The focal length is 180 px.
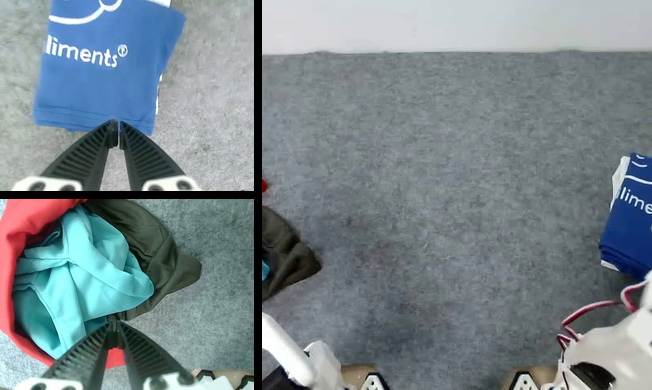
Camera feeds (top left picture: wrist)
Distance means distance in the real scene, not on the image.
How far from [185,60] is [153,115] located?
10.0 centimetres

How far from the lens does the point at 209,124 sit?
0.948 feet

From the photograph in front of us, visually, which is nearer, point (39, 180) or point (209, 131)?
point (39, 180)

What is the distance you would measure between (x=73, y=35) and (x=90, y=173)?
0.512ft

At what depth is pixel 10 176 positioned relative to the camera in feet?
0.845

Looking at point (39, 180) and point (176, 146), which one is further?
point (176, 146)

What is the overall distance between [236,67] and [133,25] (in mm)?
181

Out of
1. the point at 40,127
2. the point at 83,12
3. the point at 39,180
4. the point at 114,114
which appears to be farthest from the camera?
the point at 40,127

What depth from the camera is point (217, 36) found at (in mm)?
265

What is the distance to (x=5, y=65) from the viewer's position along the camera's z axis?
231 mm

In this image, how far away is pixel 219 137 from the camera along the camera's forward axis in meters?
0.296

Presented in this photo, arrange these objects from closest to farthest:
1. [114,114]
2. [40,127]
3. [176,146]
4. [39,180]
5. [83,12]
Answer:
[39,180]
[83,12]
[114,114]
[40,127]
[176,146]

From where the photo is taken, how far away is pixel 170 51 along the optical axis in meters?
0.216

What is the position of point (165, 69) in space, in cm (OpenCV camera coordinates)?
(5.1, -3.9, 26.3)

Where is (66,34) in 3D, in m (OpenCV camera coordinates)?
(-0.070, -0.066, 0.193)

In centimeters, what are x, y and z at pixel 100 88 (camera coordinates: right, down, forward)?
(-3.6, -0.8, 21.0)

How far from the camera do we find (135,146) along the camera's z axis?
106 millimetres

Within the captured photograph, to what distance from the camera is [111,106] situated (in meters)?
0.214

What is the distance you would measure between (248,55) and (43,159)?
345 mm

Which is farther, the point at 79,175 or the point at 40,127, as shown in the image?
the point at 40,127

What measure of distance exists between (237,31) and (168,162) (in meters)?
0.260

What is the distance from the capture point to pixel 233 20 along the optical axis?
264mm

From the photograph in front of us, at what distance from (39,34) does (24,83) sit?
67 millimetres
